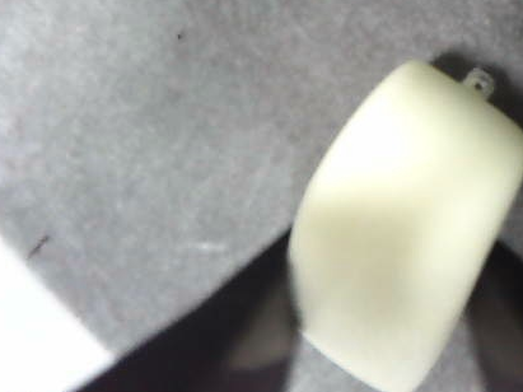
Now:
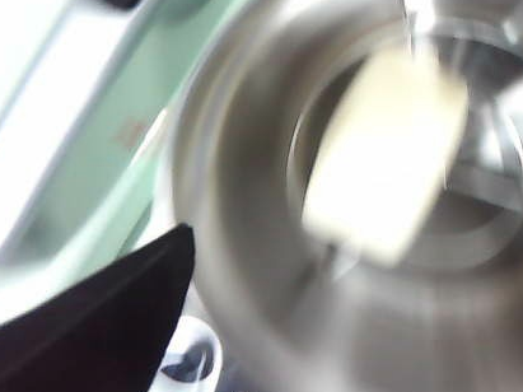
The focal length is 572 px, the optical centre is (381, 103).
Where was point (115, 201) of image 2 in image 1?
out of view
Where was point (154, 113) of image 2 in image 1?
out of view
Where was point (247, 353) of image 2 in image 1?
out of view
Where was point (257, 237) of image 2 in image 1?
out of view
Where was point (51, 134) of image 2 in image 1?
out of view
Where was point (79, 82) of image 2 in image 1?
out of view
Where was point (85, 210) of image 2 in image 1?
out of view
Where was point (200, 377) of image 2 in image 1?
out of view
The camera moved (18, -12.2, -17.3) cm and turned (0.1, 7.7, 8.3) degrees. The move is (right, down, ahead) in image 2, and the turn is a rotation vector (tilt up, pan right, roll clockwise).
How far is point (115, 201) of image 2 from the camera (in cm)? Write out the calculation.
Match in image 1: out of view, so can't triangulate
Depth by eye: about 21.6 cm
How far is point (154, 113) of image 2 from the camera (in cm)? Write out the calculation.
Match in image 1: out of view, so can't triangulate
Depth by eye: about 20.8 cm
